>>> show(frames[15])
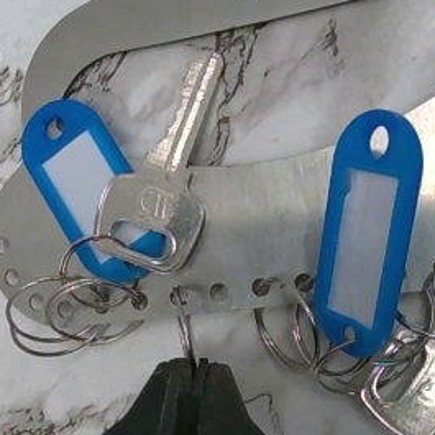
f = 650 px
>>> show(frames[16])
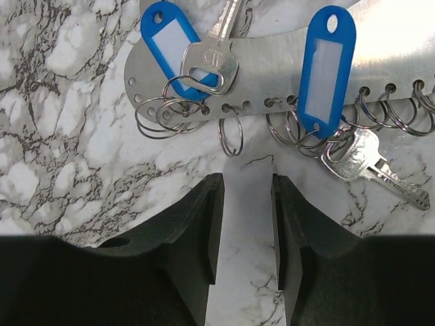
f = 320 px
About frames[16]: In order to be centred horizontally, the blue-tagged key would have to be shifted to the left.
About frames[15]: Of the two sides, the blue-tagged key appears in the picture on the right.
